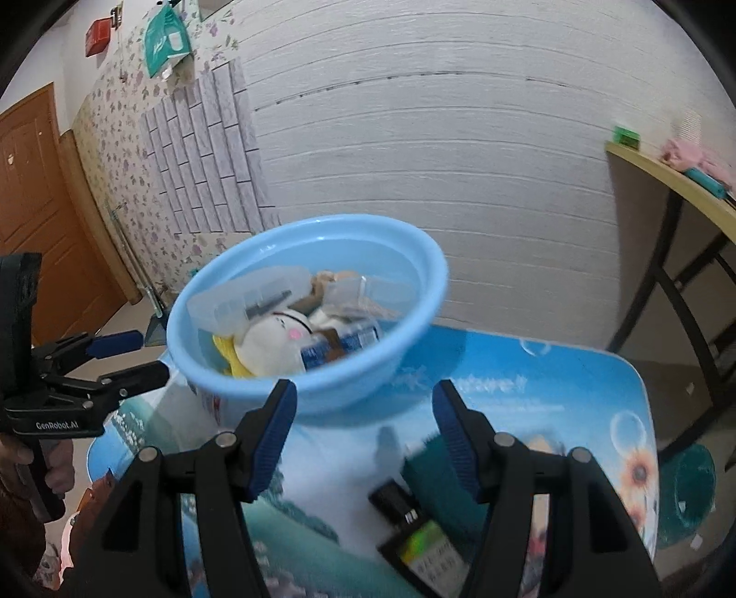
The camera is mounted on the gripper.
Would pixel (273, 303) be more than 20 inches from the camera in this shot?
a. No
b. Yes
Answer:
a
From where this photo was taken, how far away is pixel (355, 318)?
a. 5.4 inches
b. 9.4 inches
c. 1.8 inches
d. 3.1 inches
Answer:
b
Need the farther of pixel (538, 323) and pixel (281, 412) from the camera.
a. pixel (281, 412)
b. pixel (538, 323)
Answer:
b
What is the distance between the camera and pixel (270, 263)?
a. 13.1 inches
b. 21.1 inches
Answer:
a
